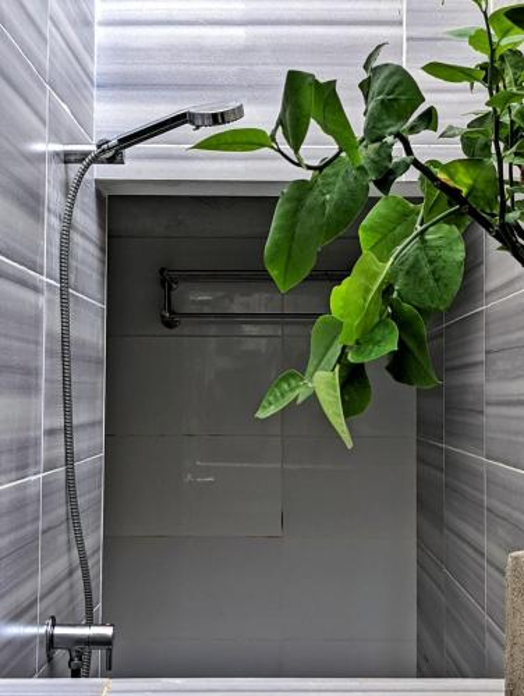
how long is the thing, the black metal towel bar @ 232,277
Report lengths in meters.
0.51
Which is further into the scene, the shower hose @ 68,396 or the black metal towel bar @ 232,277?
black metal towel bar
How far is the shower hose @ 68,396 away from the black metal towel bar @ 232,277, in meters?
1.09
